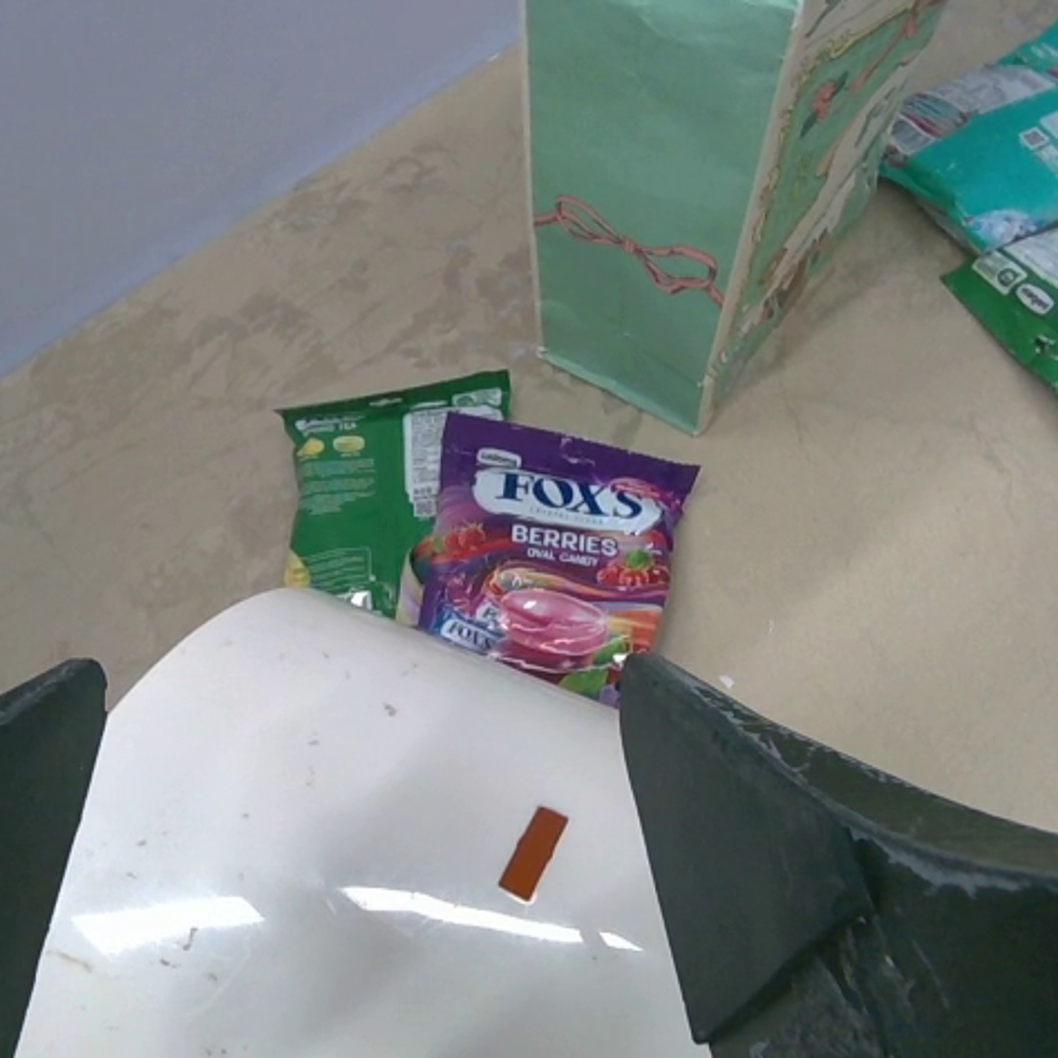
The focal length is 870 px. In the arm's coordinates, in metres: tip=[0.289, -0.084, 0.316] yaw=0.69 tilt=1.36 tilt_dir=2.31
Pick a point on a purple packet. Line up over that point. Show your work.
Purple packet: at (542, 555)
Where the gripper would land: (427, 769)
Error right in the picture ≈ 0.026 m
Error up in the picture ≈ 0.154 m
Picture right, in the arm's axes = (cos(yaw), sin(yaw)) = (cos(0.69), sin(0.69)) = (0.771, 0.637)
Picture up, in the arm's axes = (-sin(yaw), cos(yaw)) = (-0.637, 0.771)
Move = error right · picture right + error up · picture up = 0.026 · (0.771, 0.637) + 0.154 · (-0.637, 0.771) = (-0.078, 0.135) m
Goal = tip + move = (0.289, -0.084) + (-0.078, 0.135) = (0.211, 0.051) m
Distance to move = √((-0.078)² + 0.135²) = 0.156 m
Already lined up (within 0.02 m)? 0.156 ≥ 0.02, so no
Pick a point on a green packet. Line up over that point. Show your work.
Green packet: at (367, 452)
Where the gripper would land: (427, 769)
Error right in the picture ≈ -0.068 m
Error up in the picture ≈ 0.235 m
Picture right, in the arm's axes = (cos(yaw), sin(yaw)) = (cos(0.69), sin(0.69)) = (0.771, 0.637)
Picture up, in the arm's axes = (-sin(yaw), cos(yaw)) = (-0.637, 0.771)
Move = error right · picture right + error up · picture up = -0.068 · (0.771, 0.637) + 0.235 · (-0.637, 0.771) = (-0.202, 0.138) m
Goal = tip + move = (0.289, -0.084) + (-0.202, 0.138) = (0.087, 0.054) m
Distance to move = √((-0.202)² + 0.138²) = 0.245 m
Already lined up (within 0.02 m)? 0.245 ≥ 0.02, so no
